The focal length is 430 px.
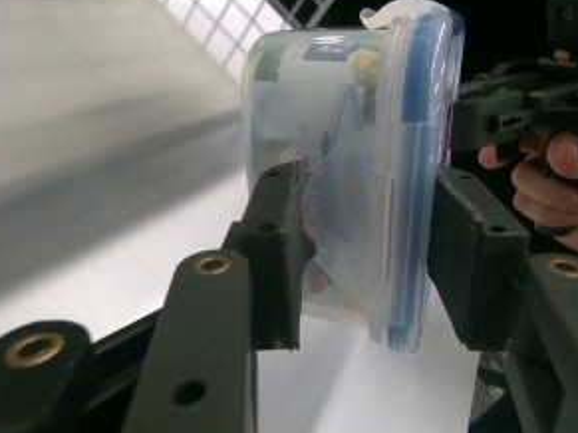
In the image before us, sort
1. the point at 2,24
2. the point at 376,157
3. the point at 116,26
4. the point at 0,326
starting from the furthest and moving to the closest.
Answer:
the point at 116,26, the point at 2,24, the point at 0,326, the point at 376,157

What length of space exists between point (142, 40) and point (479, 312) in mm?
346

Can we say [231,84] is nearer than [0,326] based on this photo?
No

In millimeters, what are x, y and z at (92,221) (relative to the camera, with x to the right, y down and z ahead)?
(-104, 3, 241)

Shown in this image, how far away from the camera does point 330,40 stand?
112 millimetres

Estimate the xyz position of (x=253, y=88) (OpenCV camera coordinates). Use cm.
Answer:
(-1.0, -3.6, 12.1)

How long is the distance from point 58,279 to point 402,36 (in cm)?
19.0

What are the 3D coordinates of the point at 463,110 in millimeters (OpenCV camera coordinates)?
(81, -49, 192)

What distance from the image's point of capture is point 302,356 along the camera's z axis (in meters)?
0.26

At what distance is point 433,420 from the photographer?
0.953 feet

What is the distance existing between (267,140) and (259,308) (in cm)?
5.7

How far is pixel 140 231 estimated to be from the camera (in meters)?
0.25

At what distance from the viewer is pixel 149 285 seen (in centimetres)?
23.7

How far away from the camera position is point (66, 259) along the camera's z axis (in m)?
0.22

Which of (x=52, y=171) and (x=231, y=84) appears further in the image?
(x=231, y=84)

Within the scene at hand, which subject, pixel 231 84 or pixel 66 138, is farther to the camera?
pixel 231 84

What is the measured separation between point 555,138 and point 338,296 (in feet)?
0.55

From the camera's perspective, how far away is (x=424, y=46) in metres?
0.10

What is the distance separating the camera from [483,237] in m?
0.07

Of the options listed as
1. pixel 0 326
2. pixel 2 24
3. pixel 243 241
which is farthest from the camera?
pixel 2 24

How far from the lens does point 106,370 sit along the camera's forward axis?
0.228 ft

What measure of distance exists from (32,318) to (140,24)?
25.9 centimetres

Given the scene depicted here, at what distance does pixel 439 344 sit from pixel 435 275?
27.8cm
